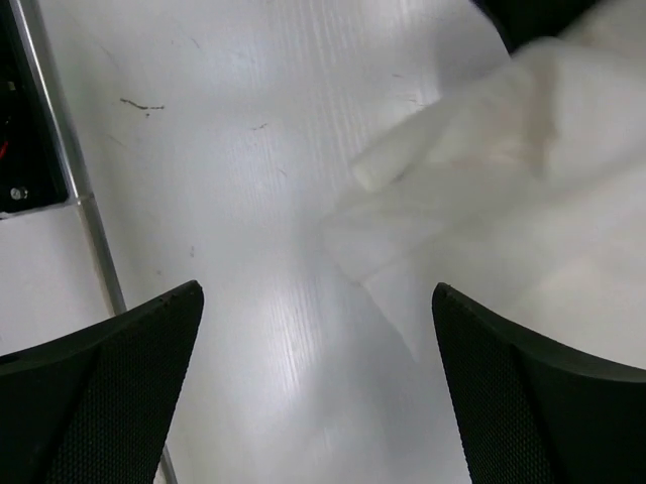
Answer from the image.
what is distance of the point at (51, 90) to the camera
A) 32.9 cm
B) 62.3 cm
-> A
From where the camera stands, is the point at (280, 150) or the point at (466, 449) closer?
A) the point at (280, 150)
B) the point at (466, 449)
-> B
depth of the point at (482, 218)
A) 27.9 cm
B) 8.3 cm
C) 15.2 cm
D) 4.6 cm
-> A
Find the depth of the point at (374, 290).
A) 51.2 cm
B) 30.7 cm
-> B
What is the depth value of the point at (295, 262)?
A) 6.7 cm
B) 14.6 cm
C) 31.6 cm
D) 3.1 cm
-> C
